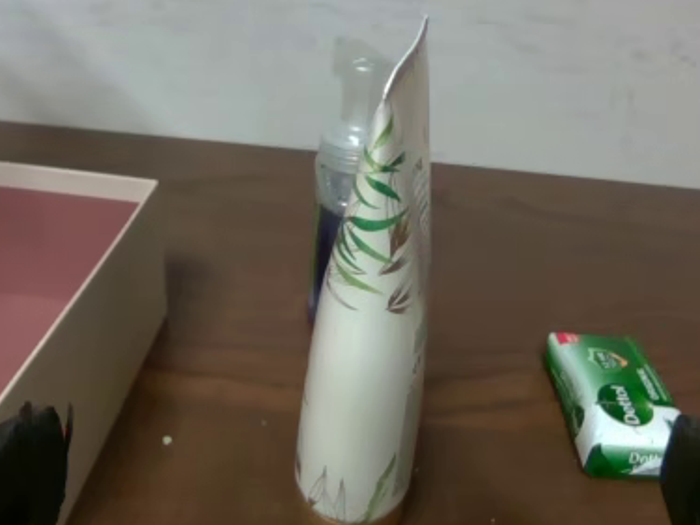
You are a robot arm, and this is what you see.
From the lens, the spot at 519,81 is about 57 cm away.
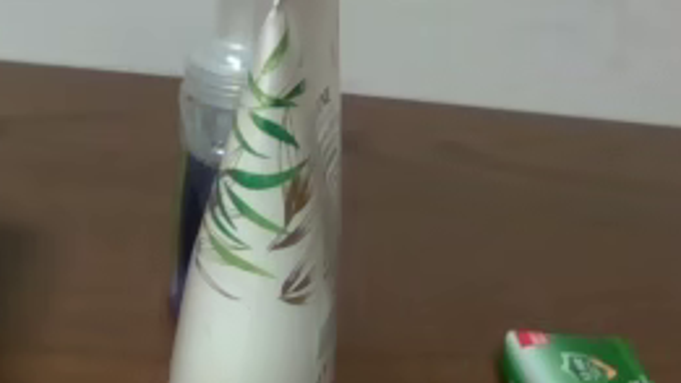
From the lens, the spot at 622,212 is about 54 cm away.
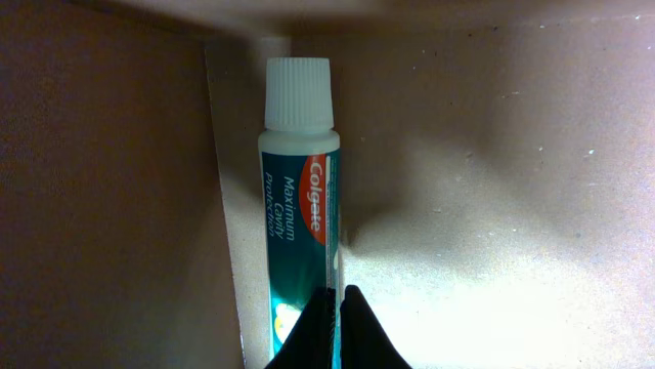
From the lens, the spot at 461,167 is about 10 cm away.
